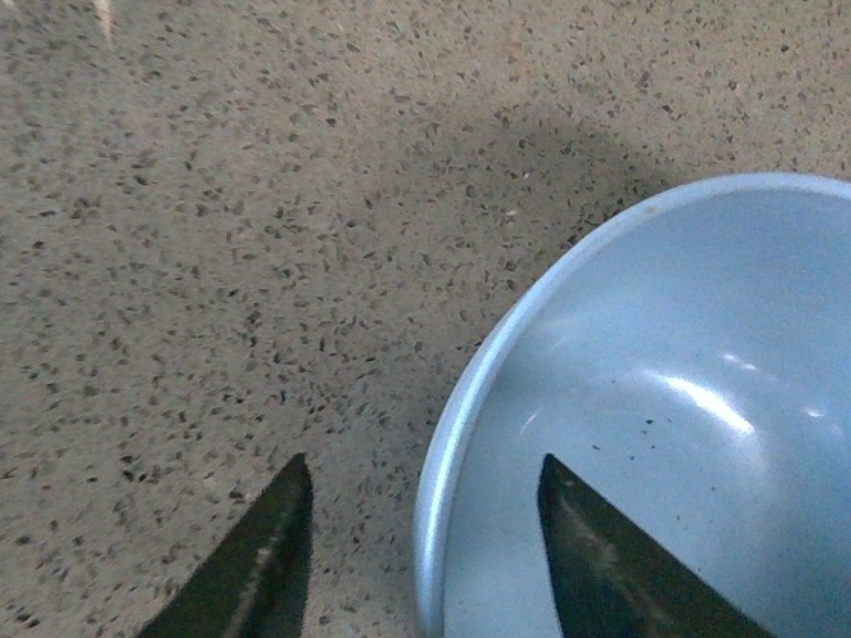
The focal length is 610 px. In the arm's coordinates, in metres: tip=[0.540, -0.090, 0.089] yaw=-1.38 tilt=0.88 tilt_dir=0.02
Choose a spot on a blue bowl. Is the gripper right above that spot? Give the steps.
Blue bowl: at (675, 360)
Spot straight below the gripper: (414, 475)
Error right in the image ≈ 0.068 m
Error up in the image ≈ 0.032 m
Image right, in the arm's axes = (cos(yaw), sin(yaw)) = (cos(-1.38), sin(-1.38)) = (0.190, -0.982)
Image up, in the arm's axes = (-sin(yaw), cos(yaw)) = (0.982, 0.190)
Move = error right · image right + error up · image up = 0.068 · (0.190, -0.982) + 0.032 · (0.982, 0.190) = (0.044, -0.061) m
Goal = tip + move = (0.540, -0.090) + (0.044, -0.061) = (0.584, -0.151) m
Distance to move = √(0.044² + (-0.061)²) = 0.075 m
Lined up (within 0.02 m)? 0.075 ≥ 0.02, so no
